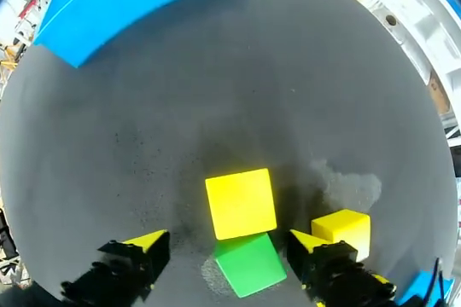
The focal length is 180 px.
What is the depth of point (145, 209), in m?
0.106
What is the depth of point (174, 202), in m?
0.107
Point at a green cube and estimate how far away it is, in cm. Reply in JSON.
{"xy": [248, 260], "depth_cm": 7.8}
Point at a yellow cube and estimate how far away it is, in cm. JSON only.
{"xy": [241, 196], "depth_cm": 7.9}
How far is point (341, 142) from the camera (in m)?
0.108
